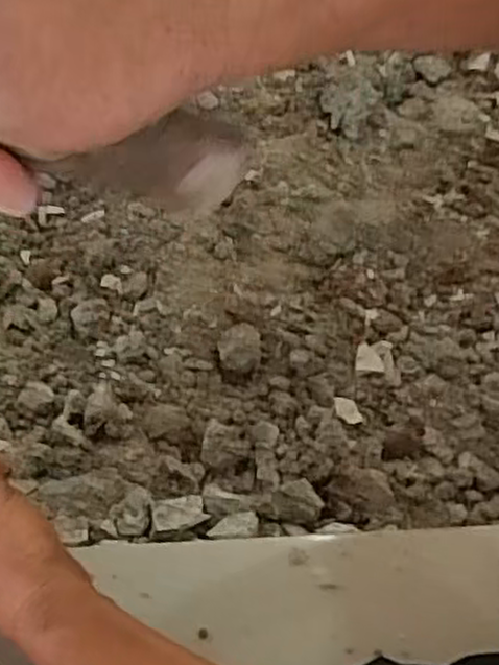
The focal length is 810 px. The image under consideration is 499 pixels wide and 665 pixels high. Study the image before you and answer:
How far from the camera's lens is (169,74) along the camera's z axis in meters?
0.191

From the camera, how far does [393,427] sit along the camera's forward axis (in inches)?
26.09

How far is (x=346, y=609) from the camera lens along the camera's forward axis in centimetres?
53.3

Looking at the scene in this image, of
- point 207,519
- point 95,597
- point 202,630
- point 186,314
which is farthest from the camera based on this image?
point 186,314

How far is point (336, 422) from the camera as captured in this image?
640 millimetres

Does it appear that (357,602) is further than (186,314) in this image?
No

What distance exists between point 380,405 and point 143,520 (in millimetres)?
220

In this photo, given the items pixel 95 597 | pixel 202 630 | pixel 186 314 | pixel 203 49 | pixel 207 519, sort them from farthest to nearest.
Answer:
pixel 186 314
pixel 207 519
pixel 202 630
pixel 95 597
pixel 203 49

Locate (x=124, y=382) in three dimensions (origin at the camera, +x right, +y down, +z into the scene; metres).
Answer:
(-0.102, 0.042, 0.648)

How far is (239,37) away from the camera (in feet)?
0.654

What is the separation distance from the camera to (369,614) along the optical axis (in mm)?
532

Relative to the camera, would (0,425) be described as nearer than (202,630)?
No

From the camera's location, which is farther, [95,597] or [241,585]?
[241,585]

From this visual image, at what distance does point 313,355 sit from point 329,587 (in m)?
0.204

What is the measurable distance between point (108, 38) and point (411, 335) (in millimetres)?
558

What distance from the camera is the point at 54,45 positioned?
16.8 cm

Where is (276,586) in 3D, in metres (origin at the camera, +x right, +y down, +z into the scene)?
(0.017, 0.171, 0.536)

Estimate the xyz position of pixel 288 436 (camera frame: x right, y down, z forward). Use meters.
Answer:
(0.029, 0.084, 0.639)

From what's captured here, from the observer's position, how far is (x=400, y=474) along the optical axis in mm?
646

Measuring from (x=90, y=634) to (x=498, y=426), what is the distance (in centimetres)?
40.8

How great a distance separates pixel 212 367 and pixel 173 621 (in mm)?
224

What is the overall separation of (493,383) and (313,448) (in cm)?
16.2

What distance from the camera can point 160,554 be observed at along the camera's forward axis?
0.542 meters
